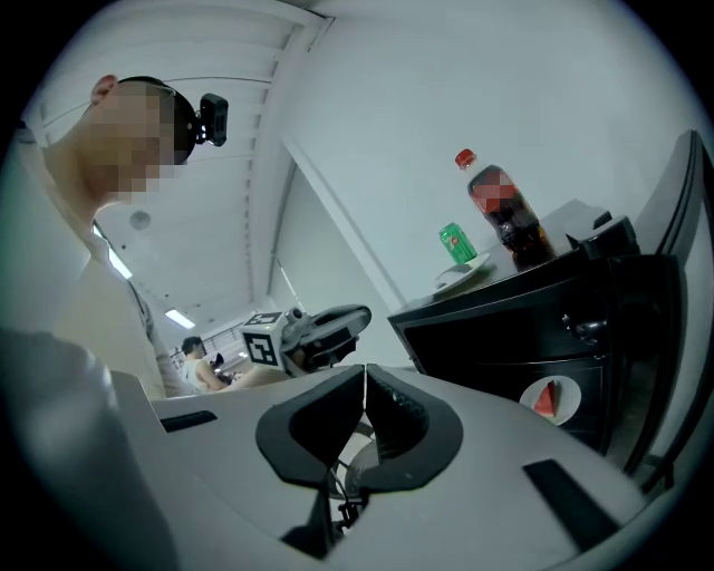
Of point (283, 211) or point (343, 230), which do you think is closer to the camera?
point (343, 230)

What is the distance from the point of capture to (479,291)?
166 millimetres

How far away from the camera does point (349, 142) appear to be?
0.66 metres

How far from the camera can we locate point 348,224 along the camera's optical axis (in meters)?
0.84

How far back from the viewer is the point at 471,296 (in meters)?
0.18

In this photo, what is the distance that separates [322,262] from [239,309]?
3.32 metres

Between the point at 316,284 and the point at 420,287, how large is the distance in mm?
1255

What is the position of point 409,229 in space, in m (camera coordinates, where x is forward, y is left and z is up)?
(0.639, -0.178, 0.223)

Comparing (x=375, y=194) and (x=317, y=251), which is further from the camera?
(x=317, y=251)

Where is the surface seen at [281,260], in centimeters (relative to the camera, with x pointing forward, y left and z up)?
(221.9, 117.6, 35.2)

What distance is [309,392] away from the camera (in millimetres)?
75

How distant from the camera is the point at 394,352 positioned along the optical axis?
1243 mm

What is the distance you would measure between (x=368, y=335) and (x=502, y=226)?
51.47 inches

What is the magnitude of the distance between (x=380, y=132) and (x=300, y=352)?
0.81 meters

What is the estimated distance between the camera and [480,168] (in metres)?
0.17

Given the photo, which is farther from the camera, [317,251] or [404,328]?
[317,251]

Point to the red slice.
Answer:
(549, 398)

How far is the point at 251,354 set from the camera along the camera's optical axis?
8.28 inches
